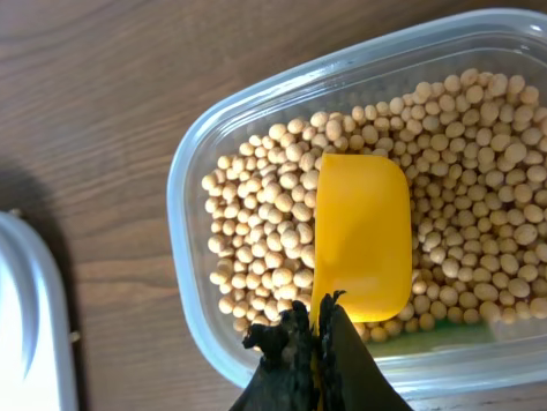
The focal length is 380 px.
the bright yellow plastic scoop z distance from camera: 13.1 cm.
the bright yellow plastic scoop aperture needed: 3.3 cm.
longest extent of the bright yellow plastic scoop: 5.8 cm.
